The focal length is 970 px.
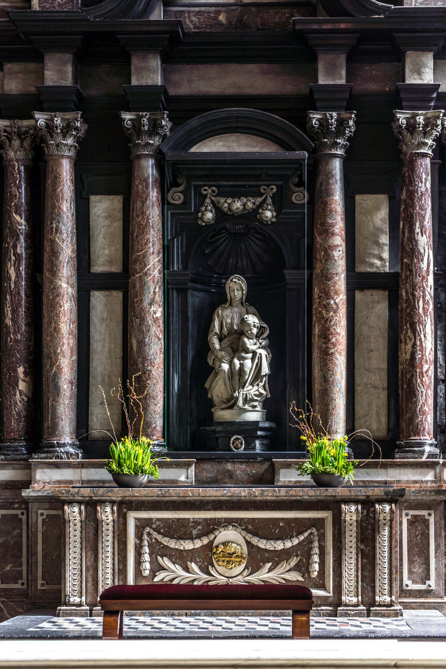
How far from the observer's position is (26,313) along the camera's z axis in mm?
10688

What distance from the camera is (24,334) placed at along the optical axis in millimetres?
10625

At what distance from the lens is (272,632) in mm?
8031

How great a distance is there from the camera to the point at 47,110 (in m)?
10.6

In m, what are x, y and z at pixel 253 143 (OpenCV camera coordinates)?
(0.34, -2.11, 10.70)

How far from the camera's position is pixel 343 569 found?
8.67m

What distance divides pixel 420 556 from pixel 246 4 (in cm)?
632

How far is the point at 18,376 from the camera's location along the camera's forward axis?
10.6 meters

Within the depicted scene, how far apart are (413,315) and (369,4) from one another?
3391 mm

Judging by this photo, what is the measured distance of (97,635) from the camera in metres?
7.84

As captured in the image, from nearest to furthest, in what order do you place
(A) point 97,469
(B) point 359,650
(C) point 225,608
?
(B) point 359,650 < (C) point 225,608 < (A) point 97,469

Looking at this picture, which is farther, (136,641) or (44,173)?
(44,173)

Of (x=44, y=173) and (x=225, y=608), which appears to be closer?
(x=225, y=608)

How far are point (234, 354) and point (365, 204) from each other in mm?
2216

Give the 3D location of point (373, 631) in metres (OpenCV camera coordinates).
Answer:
(1.24, 2.46, 8.02)

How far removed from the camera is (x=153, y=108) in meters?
10.5

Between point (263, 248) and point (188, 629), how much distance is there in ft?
15.2

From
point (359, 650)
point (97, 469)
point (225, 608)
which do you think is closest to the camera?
point (359, 650)

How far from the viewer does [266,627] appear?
27.1 feet

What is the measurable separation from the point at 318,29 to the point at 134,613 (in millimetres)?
6262

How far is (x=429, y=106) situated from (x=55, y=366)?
192 inches

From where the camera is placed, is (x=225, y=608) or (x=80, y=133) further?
(x=80, y=133)

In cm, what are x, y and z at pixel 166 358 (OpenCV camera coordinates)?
(-62, 26, 1059)
